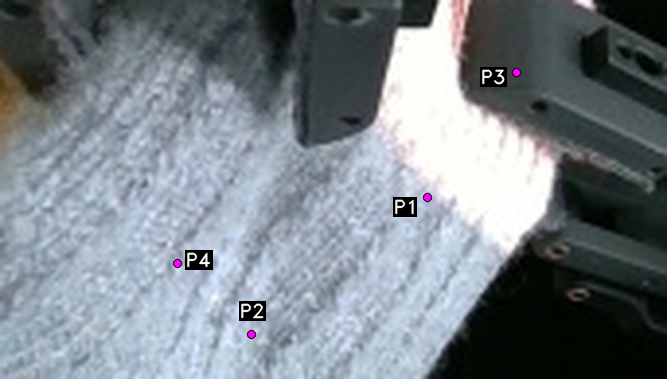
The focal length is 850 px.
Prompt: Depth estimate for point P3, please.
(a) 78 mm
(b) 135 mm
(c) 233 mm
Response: b

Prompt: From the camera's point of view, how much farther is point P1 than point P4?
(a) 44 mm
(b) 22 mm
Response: a

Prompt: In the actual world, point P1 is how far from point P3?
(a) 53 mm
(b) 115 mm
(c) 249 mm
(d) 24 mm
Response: d

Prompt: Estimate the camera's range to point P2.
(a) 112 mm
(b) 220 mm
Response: a

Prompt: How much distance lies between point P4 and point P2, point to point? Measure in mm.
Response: 23 mm.

